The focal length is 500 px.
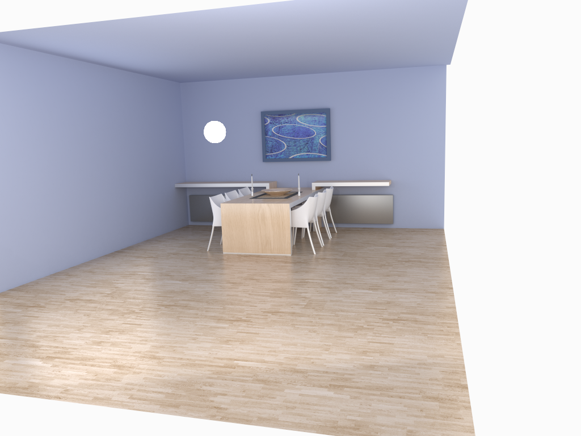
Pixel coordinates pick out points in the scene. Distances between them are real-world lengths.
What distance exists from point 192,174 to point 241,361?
654 centimetres

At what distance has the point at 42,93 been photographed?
6.09m

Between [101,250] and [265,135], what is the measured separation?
11.5ft

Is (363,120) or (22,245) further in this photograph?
(363,120)

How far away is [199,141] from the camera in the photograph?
951 centimetres

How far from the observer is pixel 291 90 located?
8.90 m

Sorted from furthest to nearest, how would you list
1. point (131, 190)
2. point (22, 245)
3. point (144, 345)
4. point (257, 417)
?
1. point (131, 190)
2. point (22, 245)
3. point (144, 345)
4. point (257, 417)

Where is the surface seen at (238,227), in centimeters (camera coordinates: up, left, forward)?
(-14, 73, 703)

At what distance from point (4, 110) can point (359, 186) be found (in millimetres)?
5504

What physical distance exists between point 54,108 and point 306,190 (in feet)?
13.2

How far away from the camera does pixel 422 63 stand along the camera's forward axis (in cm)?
790

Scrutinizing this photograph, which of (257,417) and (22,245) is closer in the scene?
(257,417)

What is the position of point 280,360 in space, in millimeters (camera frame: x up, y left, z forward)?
(-1014, 75, 3589)

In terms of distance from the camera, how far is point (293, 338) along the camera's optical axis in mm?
3986

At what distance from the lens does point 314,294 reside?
16.8ft

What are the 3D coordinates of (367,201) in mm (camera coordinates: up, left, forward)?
(282, -1339, 8761)

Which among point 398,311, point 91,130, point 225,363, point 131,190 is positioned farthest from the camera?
point 131,190

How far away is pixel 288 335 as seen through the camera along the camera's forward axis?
405 centimetres

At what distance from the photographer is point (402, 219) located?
8.72 m

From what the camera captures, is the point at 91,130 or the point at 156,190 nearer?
the point at 91,130

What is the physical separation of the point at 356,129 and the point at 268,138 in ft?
5.20

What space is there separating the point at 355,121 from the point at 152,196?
3.69 meters

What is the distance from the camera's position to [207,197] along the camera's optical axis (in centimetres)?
955
